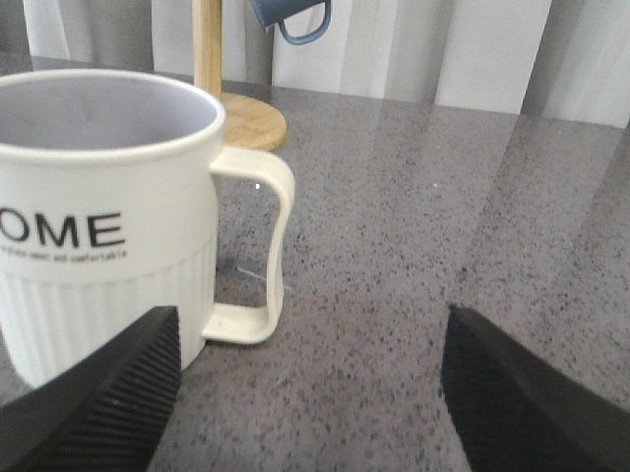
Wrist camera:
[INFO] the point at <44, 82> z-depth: 17.9 centimeters
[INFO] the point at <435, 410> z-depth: 18.8 centimeters
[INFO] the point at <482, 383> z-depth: 9.6 centimeters
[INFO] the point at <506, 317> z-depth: 24.2 centimeters
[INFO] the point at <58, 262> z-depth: 13.9 centimeters
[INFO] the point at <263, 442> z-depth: 16.9 centimeters
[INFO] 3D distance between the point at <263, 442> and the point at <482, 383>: 10.0 centimeters
